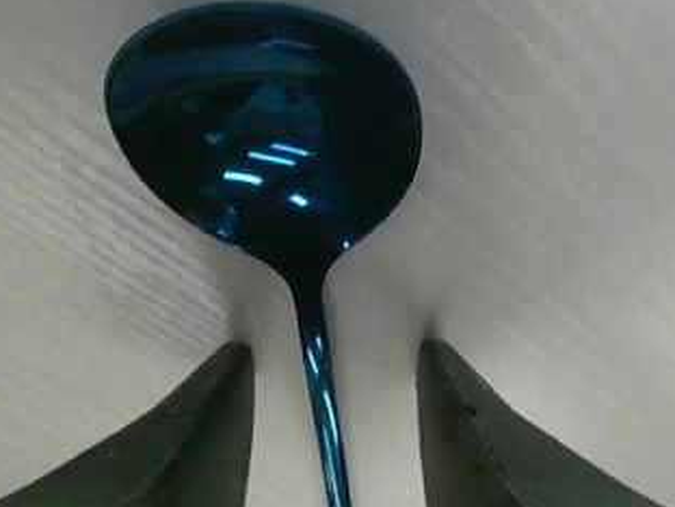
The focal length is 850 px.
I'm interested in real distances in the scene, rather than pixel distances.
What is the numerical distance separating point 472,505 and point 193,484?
1.18 inches

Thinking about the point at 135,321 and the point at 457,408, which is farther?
the point at 135,321

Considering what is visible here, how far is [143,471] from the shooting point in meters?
0.089

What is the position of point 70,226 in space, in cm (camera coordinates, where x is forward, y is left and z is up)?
(13.2, 4.1, 0.4)

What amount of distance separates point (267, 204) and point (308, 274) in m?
0.025

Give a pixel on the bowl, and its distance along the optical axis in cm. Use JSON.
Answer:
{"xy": [265, 126], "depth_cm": 10.0}

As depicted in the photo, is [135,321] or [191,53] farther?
[135,321]

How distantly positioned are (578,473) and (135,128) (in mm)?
65

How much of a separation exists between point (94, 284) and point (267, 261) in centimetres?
3.1

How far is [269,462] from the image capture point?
16.4 centimetres

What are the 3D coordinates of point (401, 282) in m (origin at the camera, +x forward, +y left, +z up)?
(0.138, -0.010, -0.005)

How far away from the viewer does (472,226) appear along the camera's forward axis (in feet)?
0.431

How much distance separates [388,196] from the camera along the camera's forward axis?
0.373 feet

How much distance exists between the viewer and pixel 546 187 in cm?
12.7

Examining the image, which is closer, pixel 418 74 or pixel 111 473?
pixel 111 473

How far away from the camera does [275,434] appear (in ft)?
0.524

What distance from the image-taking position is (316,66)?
9.5 cm

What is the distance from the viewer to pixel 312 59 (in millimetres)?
95
